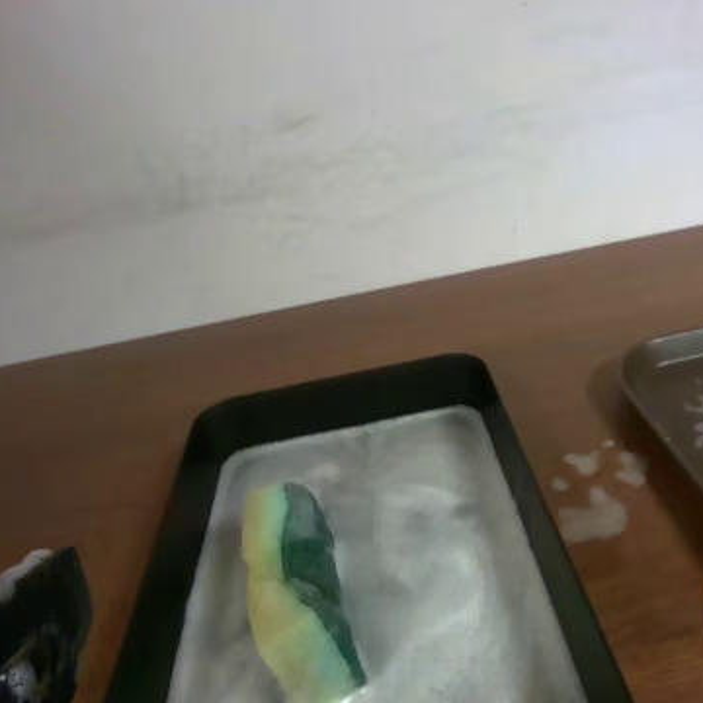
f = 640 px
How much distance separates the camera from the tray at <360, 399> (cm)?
Approx. 42.0 cm.

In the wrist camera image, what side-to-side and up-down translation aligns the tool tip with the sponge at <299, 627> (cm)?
Left by 3.9 cm, down by 12.7 cm.

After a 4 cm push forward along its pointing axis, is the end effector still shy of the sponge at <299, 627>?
Yes.

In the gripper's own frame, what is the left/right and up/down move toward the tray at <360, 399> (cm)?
Left by 2.9 cm, down by 14.0 cm.

